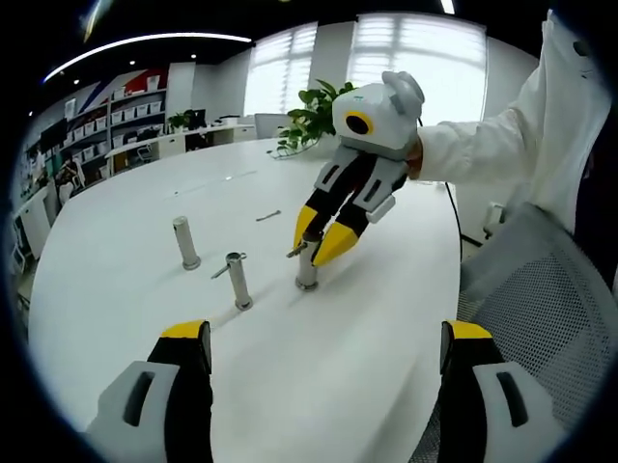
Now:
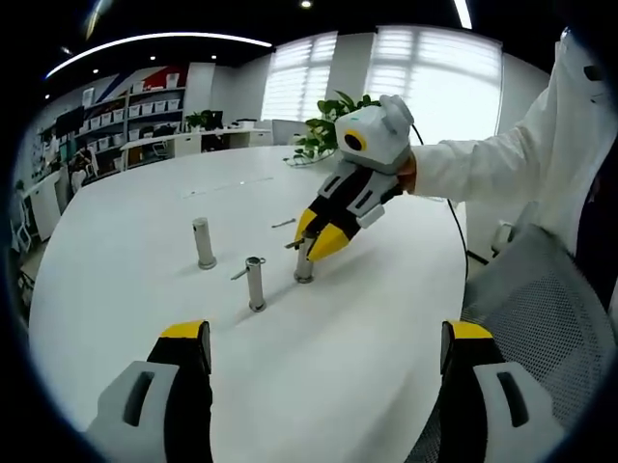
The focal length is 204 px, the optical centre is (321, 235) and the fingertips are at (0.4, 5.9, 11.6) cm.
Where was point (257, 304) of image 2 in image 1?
[243, 302]
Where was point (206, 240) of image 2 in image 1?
[188, 239]
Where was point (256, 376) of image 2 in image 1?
[248, 378]
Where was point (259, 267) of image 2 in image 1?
[240, 263]
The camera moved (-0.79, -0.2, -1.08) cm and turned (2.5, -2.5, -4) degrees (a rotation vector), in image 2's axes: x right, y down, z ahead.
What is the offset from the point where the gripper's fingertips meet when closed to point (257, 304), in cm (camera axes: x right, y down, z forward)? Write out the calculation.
In image 1: (243, 302)
Lens distortion: too large to triangulate
Estimated depth ≈ 19.7 cm
Right of the camera ≈ -6.7 cm
Down from the camera ≈ 7.2 cm
Offset = (right, down, depth) - fingertips = (-6.7, 7.2, 19.7) - (0.4, 5.9, 11.6) = (-7.1, 1.3, 8.1) cm
Between the fingers? no
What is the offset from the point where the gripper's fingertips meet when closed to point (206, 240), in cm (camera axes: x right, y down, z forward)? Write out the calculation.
In image 1: (188, 239)
Lens distortion: too large to triangulate
Estimated depth ≈ 22.2 cm
Right of the camera ≈ -14.1 cm
Down from the camera ≈ 0.7 cm
Offset = (right, down, depth) - fingertips = (-14.1, 0.7, 22.2) - (0.4, 5.9, 11.6) = (-14.5, -5.2, 10.6) cm
Between the fingers? no
